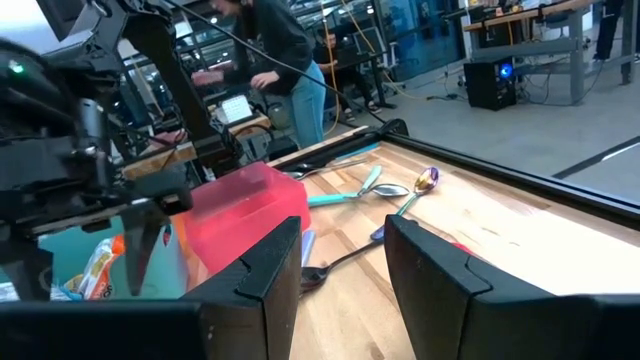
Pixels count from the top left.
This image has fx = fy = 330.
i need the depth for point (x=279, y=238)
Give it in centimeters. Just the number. 8.8
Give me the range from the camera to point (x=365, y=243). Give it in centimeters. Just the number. 42.9
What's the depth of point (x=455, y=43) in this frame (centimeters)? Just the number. 502.4
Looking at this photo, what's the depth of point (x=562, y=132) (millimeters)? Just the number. 2446
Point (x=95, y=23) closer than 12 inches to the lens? No.
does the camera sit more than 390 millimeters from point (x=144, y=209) No.
